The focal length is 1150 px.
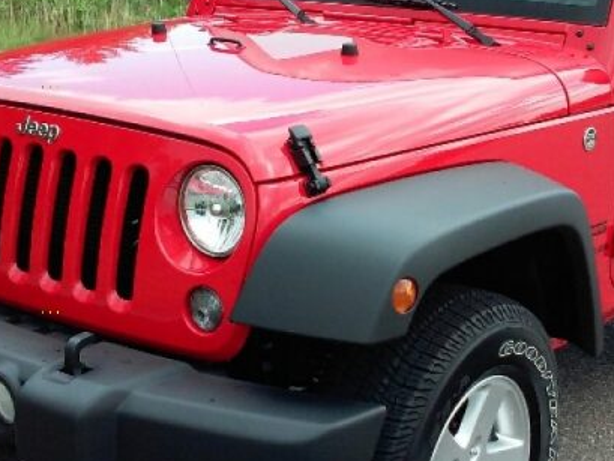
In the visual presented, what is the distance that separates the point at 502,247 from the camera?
9.30 feet

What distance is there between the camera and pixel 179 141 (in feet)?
7.93

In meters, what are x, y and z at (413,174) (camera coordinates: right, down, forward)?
(0.24, -0.13, 2.63)

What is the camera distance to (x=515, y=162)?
2933 millimetres

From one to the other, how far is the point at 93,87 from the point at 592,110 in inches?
55.5

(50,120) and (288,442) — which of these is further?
(50,120)

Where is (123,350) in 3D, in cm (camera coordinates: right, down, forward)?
(-39, 26, 246)

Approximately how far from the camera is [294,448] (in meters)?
2.18

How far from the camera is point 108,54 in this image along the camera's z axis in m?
3.17

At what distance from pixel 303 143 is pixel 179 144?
26 cm

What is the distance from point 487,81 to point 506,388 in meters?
0.81

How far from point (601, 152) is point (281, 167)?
4.25 feet

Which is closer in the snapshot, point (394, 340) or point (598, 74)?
point (394, 340)

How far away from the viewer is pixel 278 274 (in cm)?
226

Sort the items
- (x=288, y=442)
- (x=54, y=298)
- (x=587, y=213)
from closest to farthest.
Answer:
(x=288, y=442) < (x=54, y=298) < (x=587, y=213)

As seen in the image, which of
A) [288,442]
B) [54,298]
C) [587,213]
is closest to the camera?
[288,442]

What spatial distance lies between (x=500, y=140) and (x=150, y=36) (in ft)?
3.91

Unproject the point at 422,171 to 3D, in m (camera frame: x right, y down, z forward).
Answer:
(0.27, -0.14, 2.66)

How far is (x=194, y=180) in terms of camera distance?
241cm

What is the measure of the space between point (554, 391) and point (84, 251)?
1213 mm

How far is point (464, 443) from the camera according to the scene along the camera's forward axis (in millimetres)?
2693

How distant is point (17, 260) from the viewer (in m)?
2.68

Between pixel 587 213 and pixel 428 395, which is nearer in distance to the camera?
pixel 428 395
